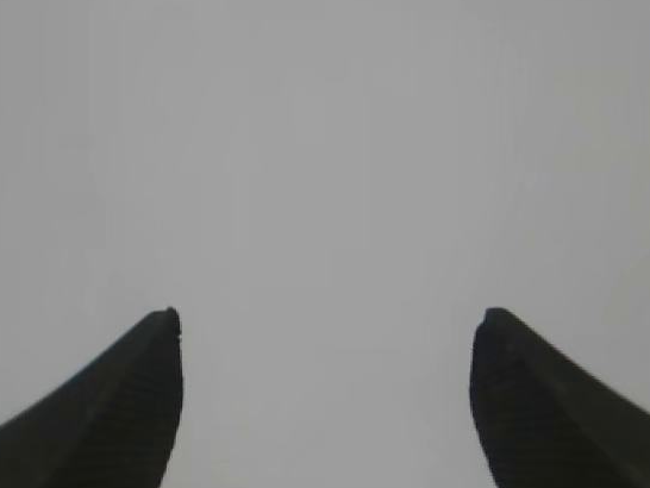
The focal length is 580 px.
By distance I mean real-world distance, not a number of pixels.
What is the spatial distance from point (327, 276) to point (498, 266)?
132mm

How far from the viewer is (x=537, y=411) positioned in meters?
0.090

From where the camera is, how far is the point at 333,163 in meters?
0.448

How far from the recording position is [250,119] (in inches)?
17.70

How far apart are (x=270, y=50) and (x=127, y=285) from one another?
0.754 ft

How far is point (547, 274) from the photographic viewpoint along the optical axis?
0.440 meters

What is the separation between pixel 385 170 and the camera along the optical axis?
445mm

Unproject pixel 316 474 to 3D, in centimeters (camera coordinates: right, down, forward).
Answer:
(-0.8, 19.8, 52.2)

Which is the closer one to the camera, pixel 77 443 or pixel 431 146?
pixel 77 443

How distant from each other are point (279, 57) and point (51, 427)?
398 millimetres

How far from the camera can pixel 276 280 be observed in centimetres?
48.0

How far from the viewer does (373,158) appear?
0.444 m

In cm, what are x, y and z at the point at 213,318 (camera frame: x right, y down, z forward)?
(-9.4, 6.2, 49.9)

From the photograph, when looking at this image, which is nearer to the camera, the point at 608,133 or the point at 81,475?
the point at 81,475

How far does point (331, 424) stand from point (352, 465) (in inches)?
1.63

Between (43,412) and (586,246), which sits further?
(586,246)

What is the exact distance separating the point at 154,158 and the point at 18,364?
23.0 cm

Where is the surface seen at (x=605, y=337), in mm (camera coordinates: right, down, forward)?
(207, 69, 440)

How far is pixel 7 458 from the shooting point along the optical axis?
0.072 m

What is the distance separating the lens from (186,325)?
50.3 cm

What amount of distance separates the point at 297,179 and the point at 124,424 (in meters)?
0.371
